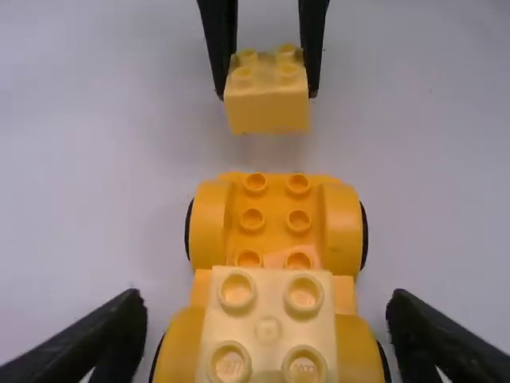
In the gripper's forward direction, the gap from the tips to the yellow lego build near (266, 87) measures 5.4 centimetres.
The end effector points straight at the yellow lego build near (266, 87) after shifting 0.1 centimetres to the right and 5.7 centimetres up.
Measured from the camera, the pale yellow block near (268, 331) is 7.2 centimetres away.
